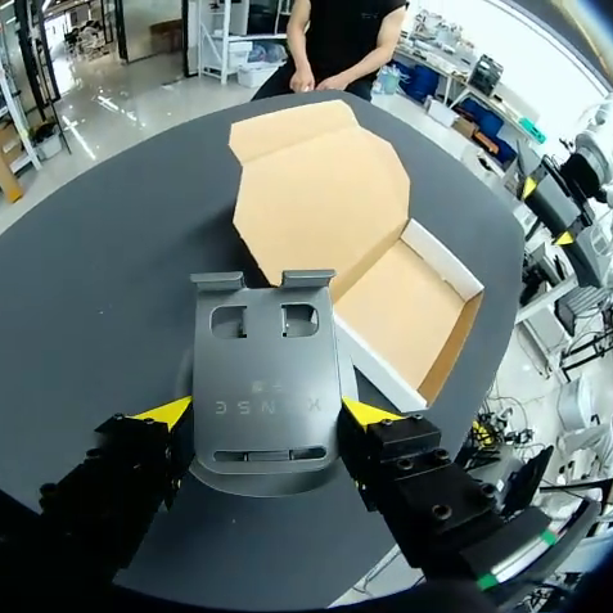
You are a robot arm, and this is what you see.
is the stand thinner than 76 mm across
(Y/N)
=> Y
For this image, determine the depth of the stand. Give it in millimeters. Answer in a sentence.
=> By my estimate, the stand is 94 mm from the camera.
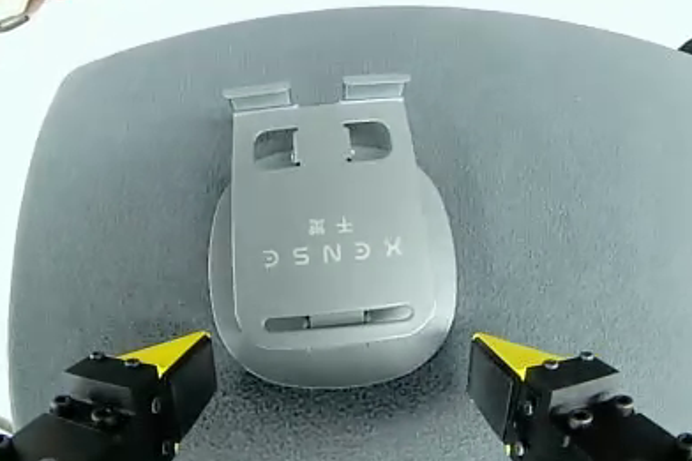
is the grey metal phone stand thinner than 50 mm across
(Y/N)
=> N
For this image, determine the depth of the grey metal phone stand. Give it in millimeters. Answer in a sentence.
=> By my estimate, the grey metal phone stand is 104 mm from the camera.
